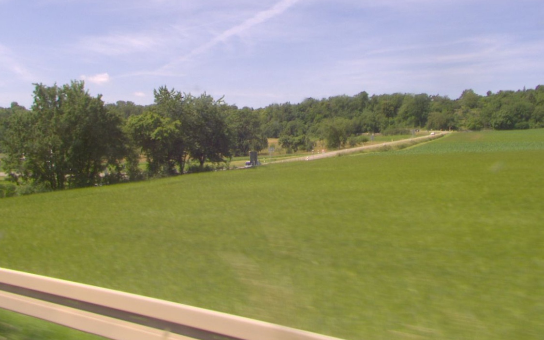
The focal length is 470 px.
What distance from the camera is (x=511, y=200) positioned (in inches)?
900

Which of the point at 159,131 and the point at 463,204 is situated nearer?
the point at 463,204

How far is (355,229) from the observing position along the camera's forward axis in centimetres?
1650

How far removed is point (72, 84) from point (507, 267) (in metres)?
41.3

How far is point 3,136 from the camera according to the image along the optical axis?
38.8 m

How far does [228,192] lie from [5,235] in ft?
52.3

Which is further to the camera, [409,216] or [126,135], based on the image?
[126,135]

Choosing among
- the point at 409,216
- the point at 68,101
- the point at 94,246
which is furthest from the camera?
the point at 68,101

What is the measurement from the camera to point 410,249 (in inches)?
518

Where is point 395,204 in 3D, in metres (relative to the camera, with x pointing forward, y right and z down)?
(22.96, 5.79, 1.55)

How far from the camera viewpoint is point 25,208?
86.6 feet

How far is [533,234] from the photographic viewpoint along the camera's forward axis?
14754 mm

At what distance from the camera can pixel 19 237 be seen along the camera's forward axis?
16683 mm

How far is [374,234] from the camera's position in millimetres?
15378

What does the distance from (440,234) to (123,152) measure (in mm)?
36265

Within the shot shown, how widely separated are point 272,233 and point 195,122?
41.2 meters

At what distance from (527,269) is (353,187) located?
69.9 feet

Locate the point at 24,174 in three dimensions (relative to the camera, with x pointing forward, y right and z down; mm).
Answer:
(39065, -21090, 404)

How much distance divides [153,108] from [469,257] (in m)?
47.5

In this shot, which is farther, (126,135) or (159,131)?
(159,131)

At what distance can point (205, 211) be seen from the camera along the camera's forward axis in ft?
75.0

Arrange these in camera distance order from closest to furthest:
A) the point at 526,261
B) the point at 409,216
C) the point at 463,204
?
the point at 526,261 → the point at 409,216 → the point at 463,204

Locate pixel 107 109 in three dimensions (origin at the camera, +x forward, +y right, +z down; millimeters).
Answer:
(45401, -16143, -5675)
